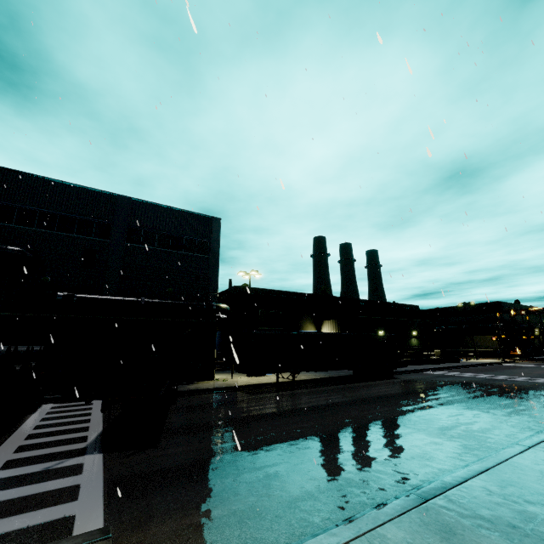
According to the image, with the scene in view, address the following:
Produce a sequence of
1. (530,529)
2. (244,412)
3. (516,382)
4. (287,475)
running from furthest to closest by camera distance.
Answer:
(516,382)
(244,412)
(287,475)
(530,529)

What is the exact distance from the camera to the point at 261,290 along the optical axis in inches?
1513

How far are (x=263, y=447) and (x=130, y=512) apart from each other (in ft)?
13.8

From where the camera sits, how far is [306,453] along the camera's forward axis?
8.01 meters

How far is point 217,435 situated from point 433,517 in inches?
280

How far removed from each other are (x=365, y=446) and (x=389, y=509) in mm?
4043

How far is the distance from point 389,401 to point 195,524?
1319cm

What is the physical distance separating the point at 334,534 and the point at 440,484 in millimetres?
2927

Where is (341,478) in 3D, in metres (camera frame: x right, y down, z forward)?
(1.66, 4.93, 6.51)

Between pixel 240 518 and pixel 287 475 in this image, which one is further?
pixel 287 475

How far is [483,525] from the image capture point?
4352 millimetres

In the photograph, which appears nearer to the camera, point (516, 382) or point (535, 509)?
point (535, 509)

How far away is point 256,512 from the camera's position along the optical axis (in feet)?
17.0

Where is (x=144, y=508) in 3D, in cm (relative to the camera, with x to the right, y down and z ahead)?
(-251, 467, 536)

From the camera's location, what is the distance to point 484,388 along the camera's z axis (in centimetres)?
1894

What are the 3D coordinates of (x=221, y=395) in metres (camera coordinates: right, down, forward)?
(-3.24, 7.91, 17.41)

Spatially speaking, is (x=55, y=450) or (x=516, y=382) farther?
(x=516, y=382)

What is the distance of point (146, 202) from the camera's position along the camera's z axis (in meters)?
23.7

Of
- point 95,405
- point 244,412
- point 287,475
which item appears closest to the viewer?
point 287,475

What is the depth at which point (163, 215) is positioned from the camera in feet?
79.3

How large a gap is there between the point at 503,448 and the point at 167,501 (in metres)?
9.34

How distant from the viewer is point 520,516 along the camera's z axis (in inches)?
180

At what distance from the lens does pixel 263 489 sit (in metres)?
6.05
